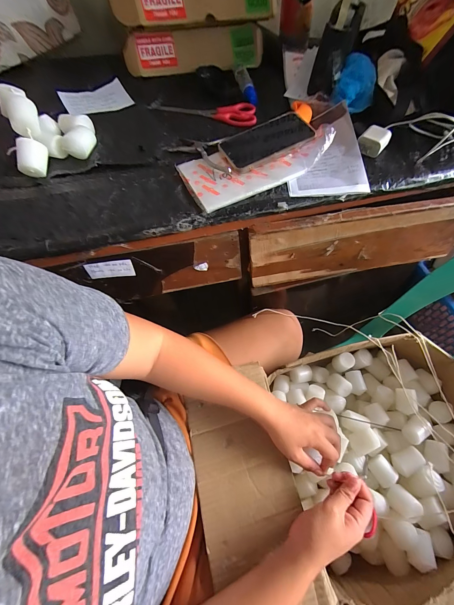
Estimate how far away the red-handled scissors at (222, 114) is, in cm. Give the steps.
Edges: (148, 108), (256, 108)
Actual size parallel to the image plane: about 21.3 cm
Size in pixels = 256 - 148 = 108 px
Focal length: about 260 px
Distance from the camera = focal length * actual size / size in pixels = 260 * 21.3 / 108 = 51.3 cm
